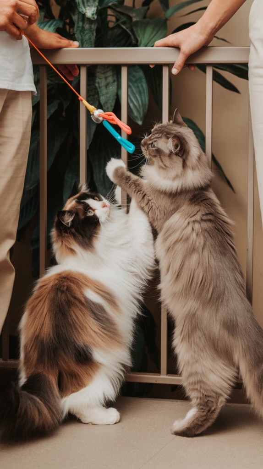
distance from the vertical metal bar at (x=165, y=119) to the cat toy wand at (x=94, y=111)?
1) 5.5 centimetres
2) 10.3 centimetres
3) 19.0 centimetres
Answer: 3) 19.0 centimetres
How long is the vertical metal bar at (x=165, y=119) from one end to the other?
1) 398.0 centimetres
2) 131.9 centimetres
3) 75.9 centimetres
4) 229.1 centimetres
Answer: 3) 75.9 centimetres
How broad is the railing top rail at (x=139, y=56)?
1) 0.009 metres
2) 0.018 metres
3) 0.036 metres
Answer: 3) 0.036 metres
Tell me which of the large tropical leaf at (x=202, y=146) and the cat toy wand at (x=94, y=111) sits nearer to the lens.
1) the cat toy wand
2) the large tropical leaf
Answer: 1) the cat toy wand
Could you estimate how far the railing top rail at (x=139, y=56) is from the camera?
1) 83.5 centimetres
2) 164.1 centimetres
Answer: 2) 164.1 centimetres
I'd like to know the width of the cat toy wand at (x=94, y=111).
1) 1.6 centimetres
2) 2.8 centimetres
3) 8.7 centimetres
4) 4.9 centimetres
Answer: 2) 2.8 centimetres
